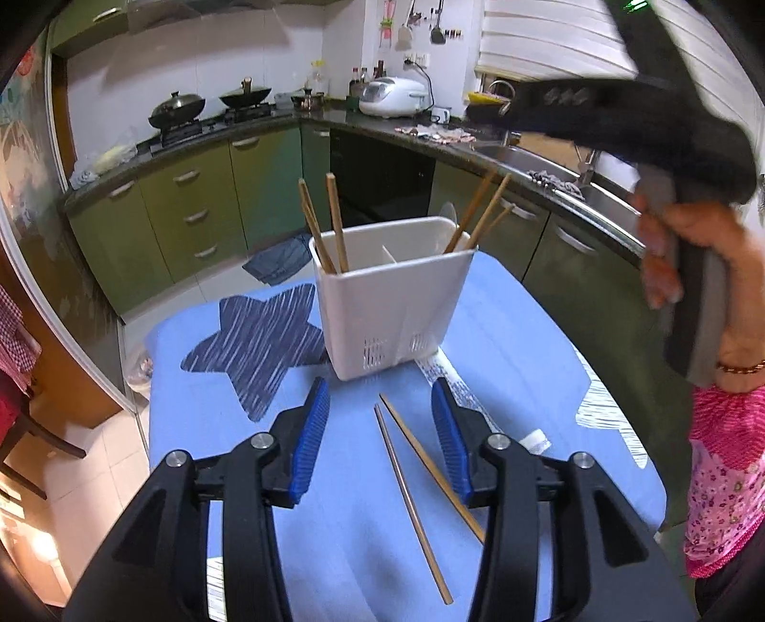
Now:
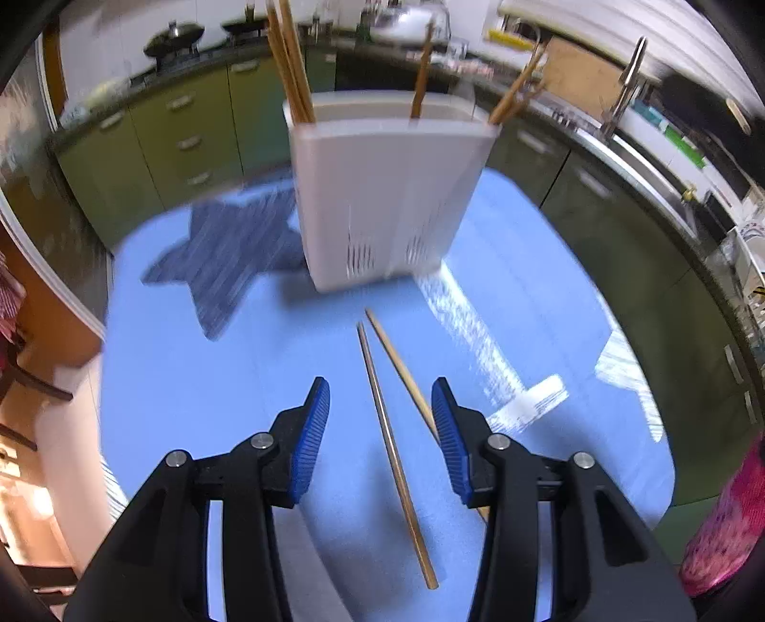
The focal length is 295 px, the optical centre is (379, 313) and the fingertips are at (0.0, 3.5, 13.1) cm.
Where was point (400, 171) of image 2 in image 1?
[403, 292]
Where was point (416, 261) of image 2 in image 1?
[418, 350]
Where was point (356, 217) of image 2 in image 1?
[371, 327]
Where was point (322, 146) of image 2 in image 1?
[345, 283]
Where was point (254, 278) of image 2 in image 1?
[285, 370]
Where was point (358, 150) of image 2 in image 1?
[371, 284]
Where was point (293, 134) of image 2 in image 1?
[322, 274]
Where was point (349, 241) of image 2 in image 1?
[365, 344]
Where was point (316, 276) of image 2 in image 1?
[339, 371]
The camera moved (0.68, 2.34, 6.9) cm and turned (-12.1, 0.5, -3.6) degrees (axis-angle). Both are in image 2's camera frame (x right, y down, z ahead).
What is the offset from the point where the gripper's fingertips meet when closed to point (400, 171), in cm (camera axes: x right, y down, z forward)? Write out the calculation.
Same point in image 1: (403, 292)
Lens distortion: too large to triangulate
Depth ≈ 17.4 cm
Right of the camera ≈ 1.3 cm
Down from the camera ≈ -9.2 cm
From the fingertips = (right, down, depth) - fingertips = (1.3, -9.2, 17.4) - (0.0, 3.5, 13.1) = (1.3, -12.7, 4.3) cm
Between the fingers? no
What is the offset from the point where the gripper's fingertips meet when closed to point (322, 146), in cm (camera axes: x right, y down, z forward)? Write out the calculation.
Same point in image 1: (345, 283)
Lens distortion: too large to triangulate
Depth ≈ 14.1 cm
Right of the camera ≈ -3.2 cm
Down from the camera ≈ -9.2 cm
From the fingertips = (right, down, depth) - fingertips = (-3.2, -9.2, 14.1) - (0.0, 3.5, 13.1) = (-3.2, -12.7, 1.0) cm
Between the fingers? no
